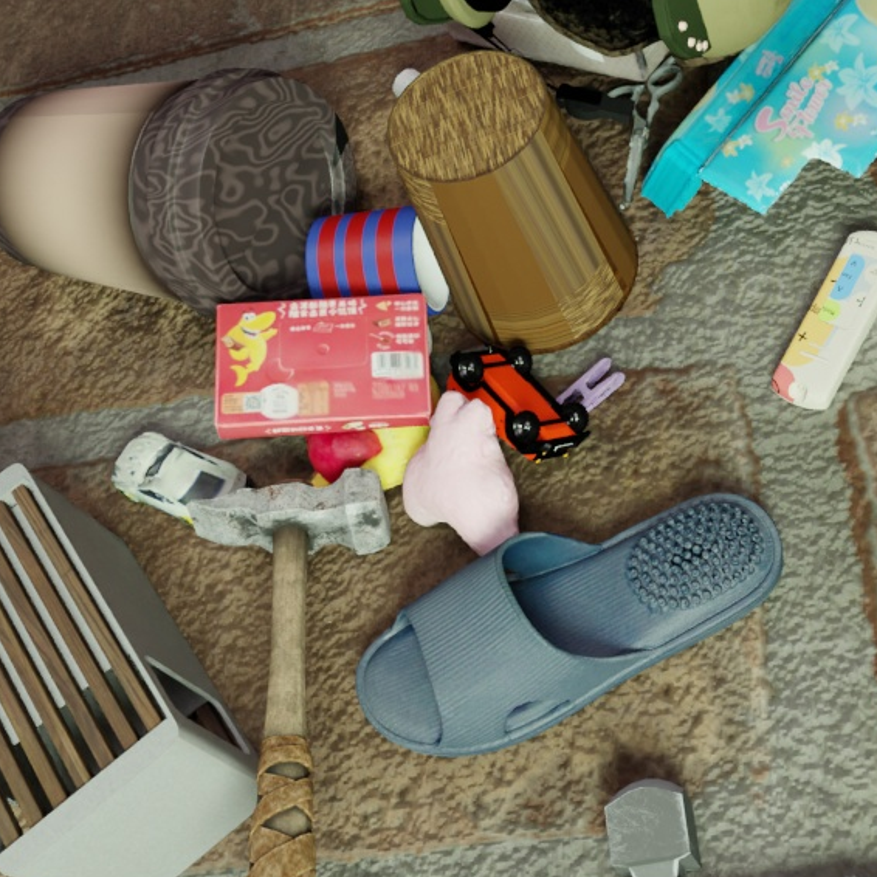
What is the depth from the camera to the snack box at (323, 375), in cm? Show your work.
Edge pixels: (214, 373), (430, 362)
Real size across the line of sight: about 13.6 cm
Size in pixels = sqrt((430 - 214)^2 + (373 - 362)^2) = 216 px
Focal length: about 1420 px
Depth = focal length * real size / size in pixels = 1420 * 13.6 / 216 = 89.4 cm
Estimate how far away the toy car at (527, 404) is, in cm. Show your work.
Edge pixels: (456, 352), (563, 454)
Real size across the line of sight: about 9.4 cm
Size in pixels = sqrt((563 - 456)^2 + (454 - 352)^2) = 148 px
Depth = focal length * real size / size in pixels = 1420 * 9.4 / 148 = 90.2 cm
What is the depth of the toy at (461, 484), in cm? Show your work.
Edge pixels: (474, 398), (475, 553)
Real size across the line of sight: about 9.4 cm
Size in pixels = sqrt((475 - 474)^2 + (553 - 398)^2) = 155 px
Depth = focal length * real size / size in pixels = 1420 * 9.4 / 155 = 86.1 cm
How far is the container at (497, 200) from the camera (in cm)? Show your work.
Edge pixels: (456, 55), (579, 342)
Real size across the line of sight: about 19.9 cm
Size in pixels = sqrt((579 - 456)^2 + (342 - 55)^2) = 312 px
Depth = focal length * real size / size in pixels = 1420 * 19.9 / 312 = 90.6 cm
